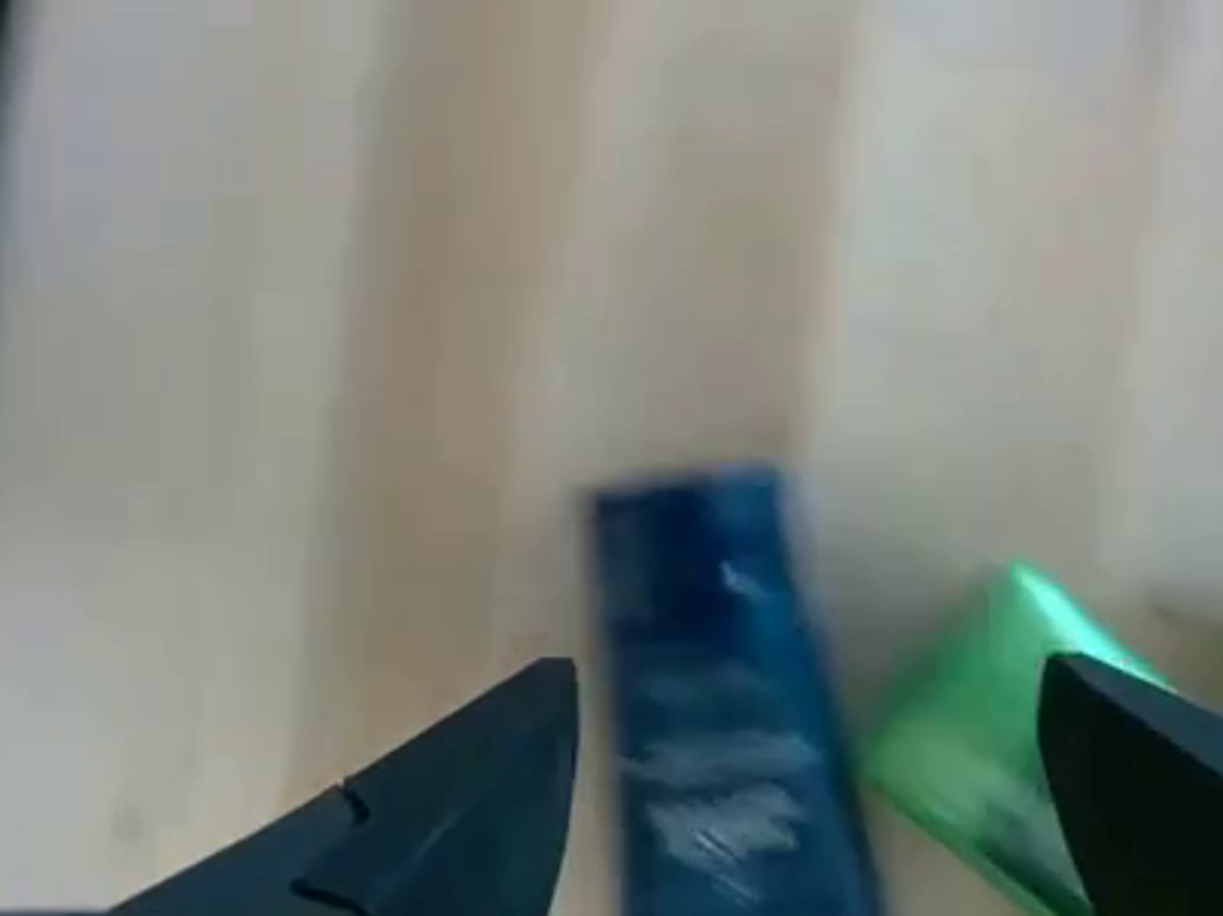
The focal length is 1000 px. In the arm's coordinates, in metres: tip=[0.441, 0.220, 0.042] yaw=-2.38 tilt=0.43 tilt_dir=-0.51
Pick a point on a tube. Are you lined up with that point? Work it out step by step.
Tube: pixel (728, 795)
Spot straight below the gripper: (842, 691)
Error right in the picture ≈ -0.015 m
Error up in the picture ≈ -0.014 m
Picture right, in the arm's axes = (cos(yaw), sin(yaw)) = (cos(-2.38), sin(-2.38)) = (-0.724, -0.690)
Picture up, in the arm's axes = (-sin(yaw), cos(yaw)) = (0.690, -0.724)
Move = error right × picture right + error up × picture up = -0.015 × (-0.724, -0.690) + (-0.014) × (0.690, -0.724) = (0.001, 0.020) m
Goal = tip + move = (0.441, 0.220) + (0.001, 0.020) = (0.442, 0.240) m
Distance to move = √(0.001² + 0.020²) = 0.02002 m
Lined up (within 0.02 m)? 0.02002 ≥ 0.02, so no
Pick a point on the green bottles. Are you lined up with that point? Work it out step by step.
Green bottles: pixel (990, 731)
Spot straight below the gripper: (842, 691)
Error right in the picture ≈ 0.020 m
Error up in the picture ≈ -0.004 m
Picture right, in the arm's axes = (cos(yaw), sin(yaw)) = (cos(-2.38), sin(-2.38)) = (-0.724, -0.690)
Picture up, in the arm's axes = (-sin(yaw), cos(yaw)) = (0.690, -0.724)
Move = error right × picture right + error up × picture up = 0.020 × (-0.724, -0.690) + (-0.004) × (0.690, -0.724) = (-0.017, -0.011) m
Goal = tip + move = (0.441, 0.220) + (-0.017, -0.011) = (0.424, 0.209) m
Distance to move = √((-0.017)² + (-0.011)²) = 0.02025 m
Lined up (within 0.02 m)? 0.02025 ≥ 0.02, so no
